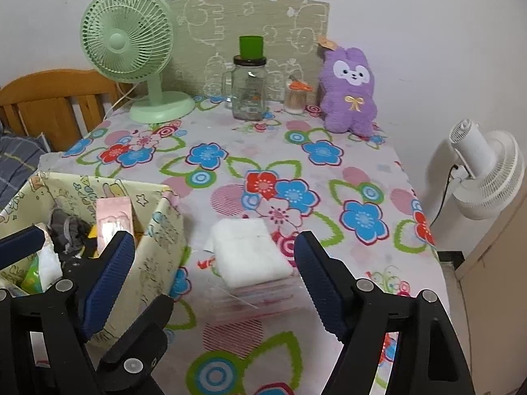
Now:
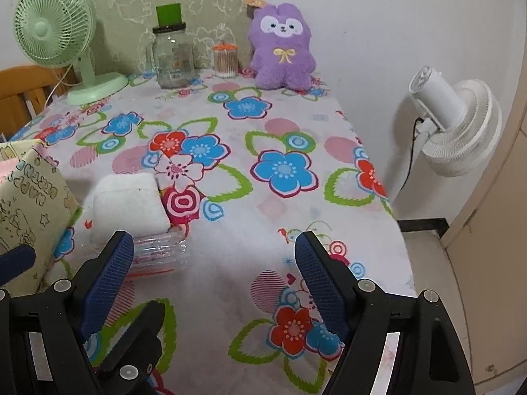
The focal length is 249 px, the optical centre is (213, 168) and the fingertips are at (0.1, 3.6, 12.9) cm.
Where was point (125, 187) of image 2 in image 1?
[245, 234]
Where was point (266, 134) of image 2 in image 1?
[345, 183]
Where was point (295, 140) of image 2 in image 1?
[368, 191]
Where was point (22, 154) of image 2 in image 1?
[139, 196]
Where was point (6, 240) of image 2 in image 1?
[146, 295]
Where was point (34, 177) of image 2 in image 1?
[167, 228]
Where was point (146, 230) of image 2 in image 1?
[275, 276]
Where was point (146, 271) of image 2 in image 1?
[274, 311]
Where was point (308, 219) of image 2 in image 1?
[385, 263]
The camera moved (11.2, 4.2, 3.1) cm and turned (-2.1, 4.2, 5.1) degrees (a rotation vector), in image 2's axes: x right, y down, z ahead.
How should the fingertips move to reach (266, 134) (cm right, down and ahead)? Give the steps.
Match in image 1: (345, 183)
Lens distortion: too large to triangulate
Depth ≈ 34.8 cm
Right of the camera ≈ 7.6 cm
Down from the camera ≈ -5.0 cm
From the fingertips = (right, down, depth) - fingertips = (7.6, -5.0, 34.8) - (0.1, 3.6, 12.9) = (7.5, -8.6, 21.9) cm
Between the fingers? no
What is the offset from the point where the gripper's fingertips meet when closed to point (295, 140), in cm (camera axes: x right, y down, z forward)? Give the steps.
Match in image 1: (368, 191)
Lens distortion: too large to triangulate
Depth ≈ 33.3 cm
Right of the camera ≈ 11.5 cm
Down from the camera ≈ -4.0 cm
From the fingertips = (right, down, depth) - fingertips = (11.5, -4.0, 33.3) - (0.1, 3.6, 12.9) = (11.4, -7.6, 20.4) cm
Between the fingers? no
